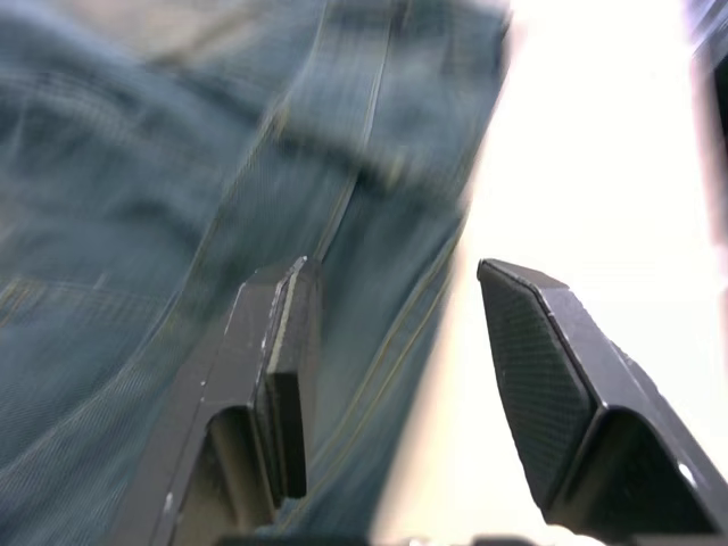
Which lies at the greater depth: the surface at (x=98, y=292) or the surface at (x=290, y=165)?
The surface at (x=290, y=165)
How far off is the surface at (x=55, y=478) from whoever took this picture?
Approx. 152 mm
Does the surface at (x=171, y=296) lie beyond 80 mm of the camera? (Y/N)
Y
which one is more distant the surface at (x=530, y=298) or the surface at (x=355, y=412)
The surface at (x=355, y=412)
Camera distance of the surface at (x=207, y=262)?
Approx. 204 mm
